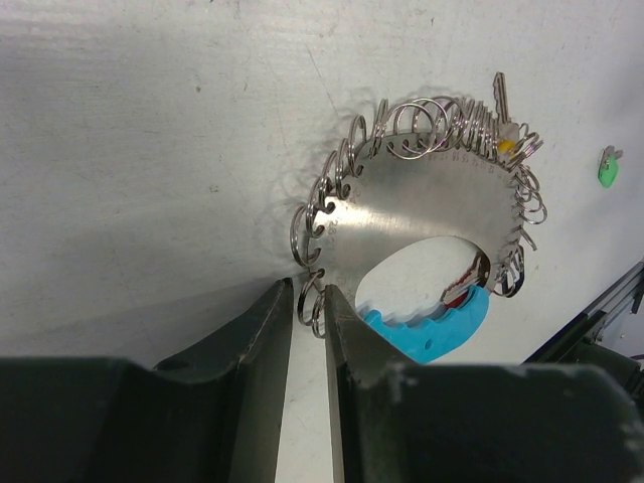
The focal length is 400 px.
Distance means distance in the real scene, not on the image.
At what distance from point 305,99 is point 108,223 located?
73mm

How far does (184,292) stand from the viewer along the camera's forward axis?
0.126 meters

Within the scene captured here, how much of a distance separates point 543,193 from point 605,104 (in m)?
0.103

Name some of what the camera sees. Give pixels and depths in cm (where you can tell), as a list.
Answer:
- light-blue segment [428, 332]: 21.4 cm
- yellowish-headed key [506, 144]: 22.1 cm
- keyring [433, 200]
- loose green key [607, 167]: 35.4 cm

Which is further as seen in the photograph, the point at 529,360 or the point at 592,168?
the point at 529,360

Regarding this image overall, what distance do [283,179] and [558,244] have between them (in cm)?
30.3

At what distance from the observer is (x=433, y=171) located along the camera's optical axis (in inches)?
7.33

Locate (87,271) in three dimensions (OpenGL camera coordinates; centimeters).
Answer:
(-6.3, -0.7, -10.5)

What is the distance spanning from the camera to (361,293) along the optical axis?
184 millimetres

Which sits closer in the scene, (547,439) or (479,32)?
(547,439)

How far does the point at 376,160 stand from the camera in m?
0.160

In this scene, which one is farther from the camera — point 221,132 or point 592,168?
point 592,168

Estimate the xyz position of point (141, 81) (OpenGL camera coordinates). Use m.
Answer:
(-0.046, 0.042, -0.100)

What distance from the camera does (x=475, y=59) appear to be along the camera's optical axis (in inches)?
7.38

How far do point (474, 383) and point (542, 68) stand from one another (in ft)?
0.850

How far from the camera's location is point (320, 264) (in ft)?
0.514

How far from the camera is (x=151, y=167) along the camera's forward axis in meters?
0.108

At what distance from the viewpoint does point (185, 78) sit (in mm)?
107
